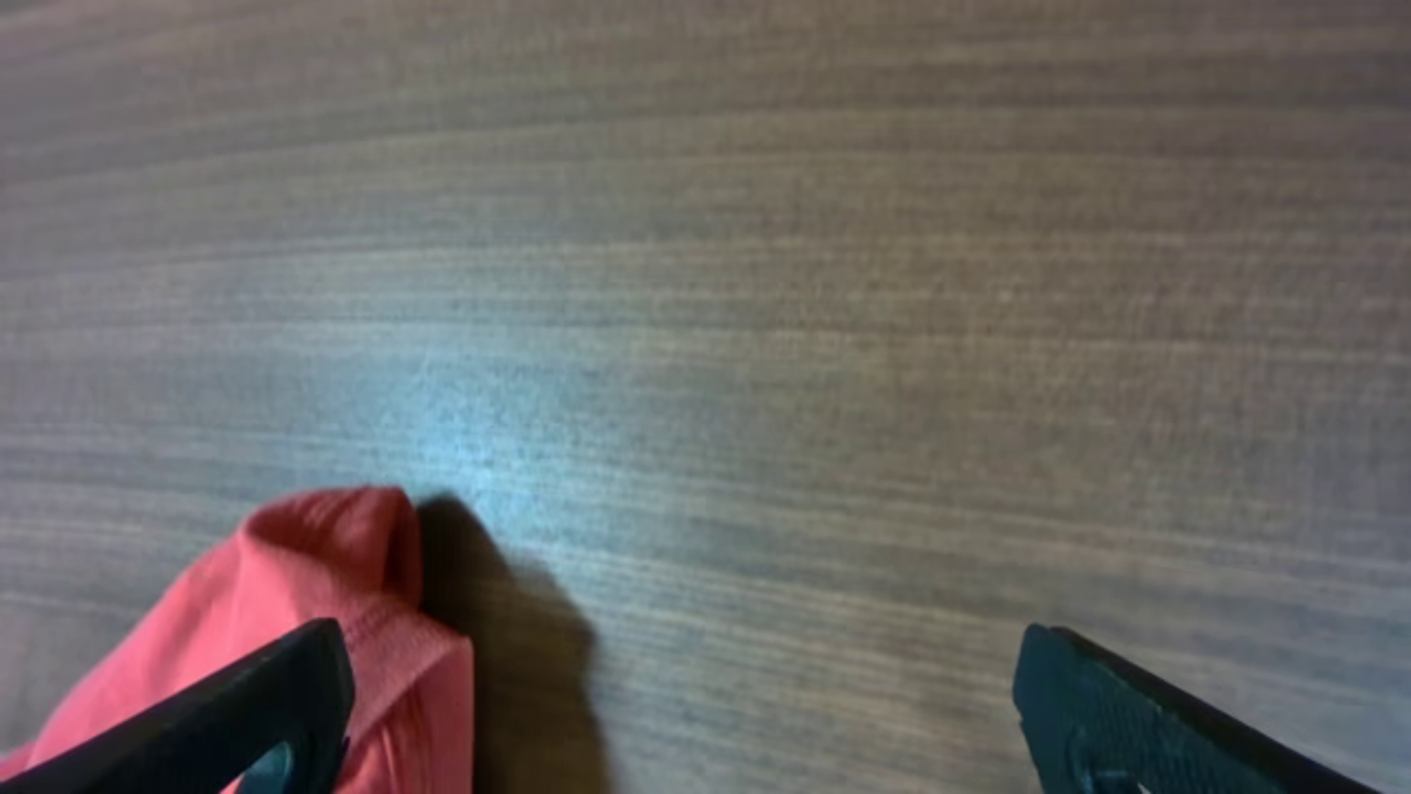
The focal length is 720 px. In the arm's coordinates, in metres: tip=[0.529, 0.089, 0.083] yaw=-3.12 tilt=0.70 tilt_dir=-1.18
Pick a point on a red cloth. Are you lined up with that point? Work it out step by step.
Red cloth: pixel (320, 554)
Spot straight below the gripper: (805, 607)
Offset right in the picture ≈ -0.130 m
Offset up in the picture ≈ 0.013 m
Picture right, in the arm's axes = (cos(yaw), sin(yaw)) = (cos(-3.12), sin(-3.12)) = (-1.000, -0.022)
Picture up, in the arm's axes = (-sin(yaw), cos(yaw)) = (0.022, -1.000)
Move = offset right × picture right + offset up × picture up = -0.130 × (-1.000, -0.022) + 0.013 × (0.022, -1.000) = (0.130, -0.010) m
New position = tip + move = (0.529, 0.089) + (0.130, -0.010) = (0.659, 0.079) m
Distance to move = √(0.130² + (-0.010)²) = 0.130 m
Lined up (within 0.02 m)? 0.130 ≥ 0.02, so no
